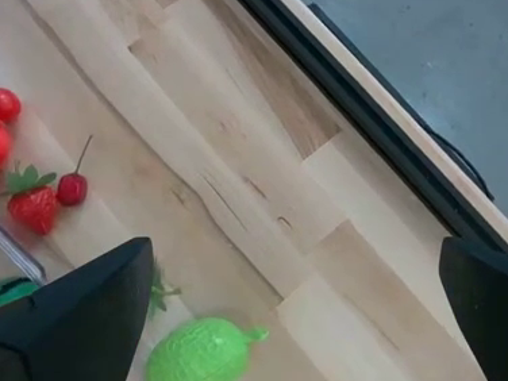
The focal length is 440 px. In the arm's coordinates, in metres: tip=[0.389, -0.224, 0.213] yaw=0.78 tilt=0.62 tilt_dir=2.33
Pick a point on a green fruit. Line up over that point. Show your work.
Green fruit: at (199, 358)
Going straight down, the gripper lands at: (278, 282)
Error right in the picture ≈ -0.050 m
Error up in the picture ≈ -0.046 m
Picture right, in the arm's axes = (cos(yaw), sin(yaw)) = (cos(0.78), sin(0.78)) = (0.711, 0.703)
Picture up, in the arm's axes = (-sin(yaw), cos(yaw)) = (-0.703, 0.711)
Move = error right * picture right + error up * picture up = -0.050 * (0.711, 0.703) + (-0.046) * (-0.703, 0.711) = (-0.003, -0.068) m
Target = tip + move = (0.389, -0.224) + (-0.003, -0.068) = (0.386, -0.292) m
Length of the move = sqrt((-0.003)^2 + (-0.068)^2) = 0.068 m
Lined up before the move (within 0.02 m)? 0.068 >= 0.02, so no
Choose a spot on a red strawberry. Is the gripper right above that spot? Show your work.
Red strawberry: at (34, 208)
Going straight down, the gripper lands at: (278, 282)
Error right in the picture ≈ -0.170 m
Error up in the picture ≈ 0.047 m
Picture right, in the arm's axes = (cos(yaw), sin(yaw)) = (cos(0.78), sin(0.78)) = (0.711, 0.703)
Picture up, in the arm's axes = (-sin(yaw), cos(yaw)) = (-0.703, 0.711)
Move = error right * picture right + error up * picture up = -0.170 * (0.711, 0.703) + 0.047 * (-0.703, 0.711) = (-0.154, -0.086) m
Target = tip + move = (0.389, -0.224) + (-0.154, -0.086) = (0.235, -0.310) m
Length of the move = sqrt((-0.154)^2 + (-0.086)^2) = 0.176 m
Lined up (within 0.02 m)? 0.176 >= 0.02, so no
